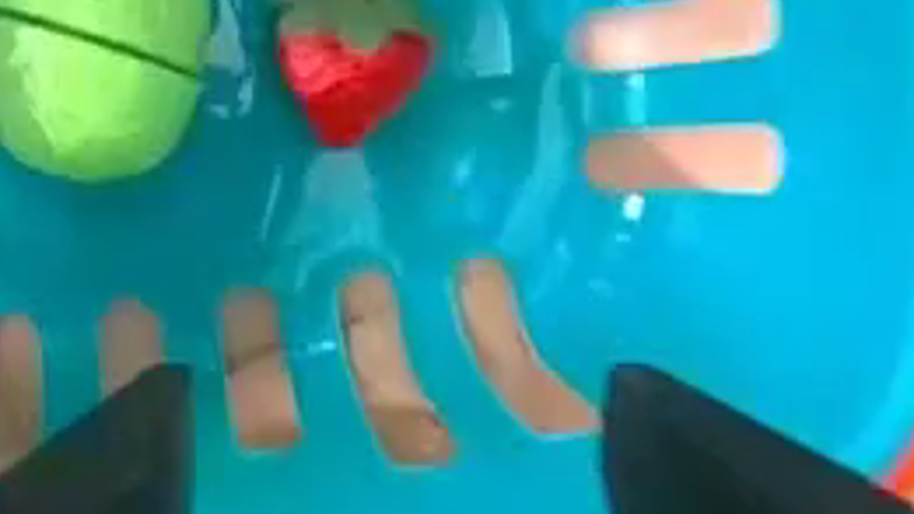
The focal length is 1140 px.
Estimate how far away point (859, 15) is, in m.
0.20
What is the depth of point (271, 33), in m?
0.25
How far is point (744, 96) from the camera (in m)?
0.23
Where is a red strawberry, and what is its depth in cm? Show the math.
Pixel: (351, 29)
Edge pixels: (278, 60), (431, 52)
Size in the image = sqrt((431 - 278)^2 + (60 - 52)^2) = 153 px
Actual size ≈ 3.3 cm
Depth = focal length * actual size / size in the image = 1140 * 3.3 / 153 = 24.6 cm
